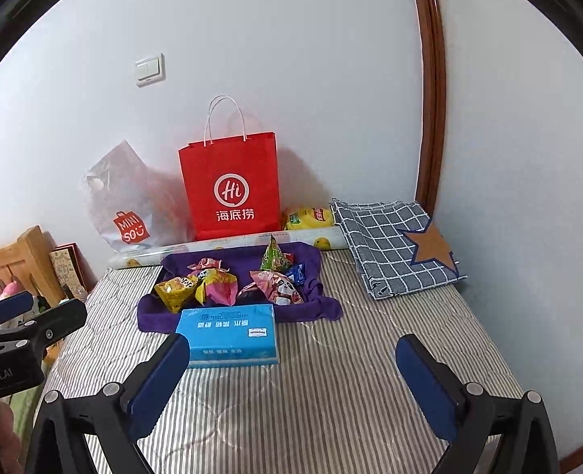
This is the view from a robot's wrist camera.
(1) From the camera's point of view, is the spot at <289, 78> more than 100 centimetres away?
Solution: no
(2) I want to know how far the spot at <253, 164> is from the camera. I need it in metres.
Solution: 0.544
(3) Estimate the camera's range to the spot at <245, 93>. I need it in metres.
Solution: 0.570
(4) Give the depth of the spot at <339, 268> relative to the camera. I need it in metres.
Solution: 0.554
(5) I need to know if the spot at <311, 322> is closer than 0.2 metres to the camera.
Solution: no
